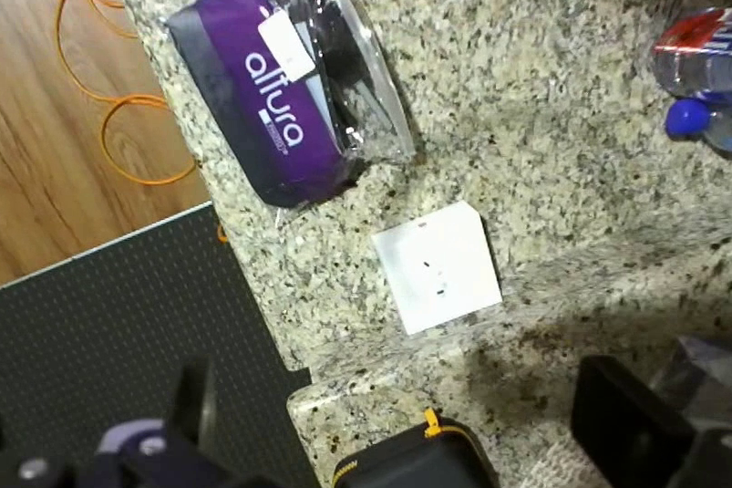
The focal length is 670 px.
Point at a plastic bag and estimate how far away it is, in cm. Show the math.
Position in the image: (279, 49)
Edges: (216, 120), (377, 44)
Size in the image = sqrt((377 - 216)^2 + (120 - 44)^2) = 178 px
Physical size: about 15.3 cm
Distance = focal length * physical size / size in the image = 670 * 15.3 / 178 = 57.6 cm
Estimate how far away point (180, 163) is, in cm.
149.7
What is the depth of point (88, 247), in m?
1.560
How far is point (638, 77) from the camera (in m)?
0.629
